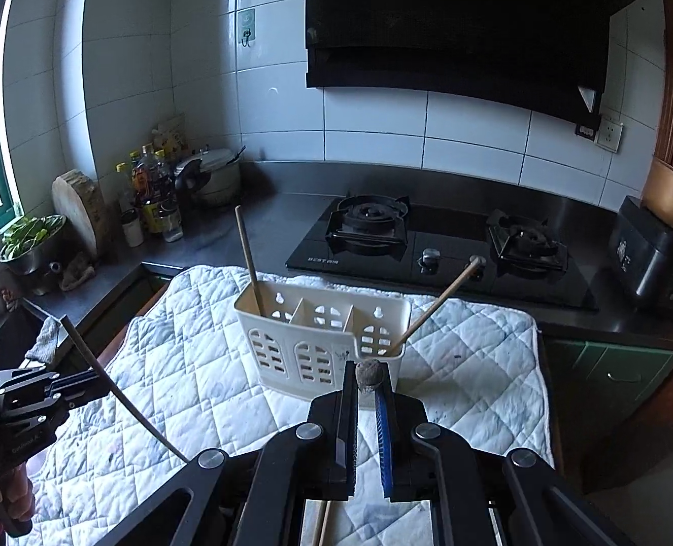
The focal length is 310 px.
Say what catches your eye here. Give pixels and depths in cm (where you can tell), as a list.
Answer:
- black gas stove [444,248]
- pot [216,181]: 96.6 cm
- holder [323,344]: 32.1 cm
- black appliance [658,258]

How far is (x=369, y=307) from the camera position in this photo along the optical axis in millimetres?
359

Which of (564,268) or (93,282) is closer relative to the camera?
(564,268)

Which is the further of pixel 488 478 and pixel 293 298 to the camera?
pixel 293 298

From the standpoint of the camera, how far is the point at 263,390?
414 millimetres

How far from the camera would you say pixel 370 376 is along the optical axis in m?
0.115

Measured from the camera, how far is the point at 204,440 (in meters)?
0.340

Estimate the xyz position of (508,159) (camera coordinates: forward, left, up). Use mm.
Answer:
(845, -541, 373)

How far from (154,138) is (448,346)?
1.194 meters

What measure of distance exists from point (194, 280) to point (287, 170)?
587 millimetres

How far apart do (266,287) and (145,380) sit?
0.278 meters

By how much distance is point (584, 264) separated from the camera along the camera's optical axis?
2.244ft

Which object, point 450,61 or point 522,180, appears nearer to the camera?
point 450,61

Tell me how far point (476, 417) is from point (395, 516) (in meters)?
0.173

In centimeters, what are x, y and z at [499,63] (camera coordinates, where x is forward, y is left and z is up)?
(63.9, -43.3, 59.8)

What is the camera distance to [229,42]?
854mm

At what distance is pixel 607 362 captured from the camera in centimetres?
51.1

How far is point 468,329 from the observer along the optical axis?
1.599 feet
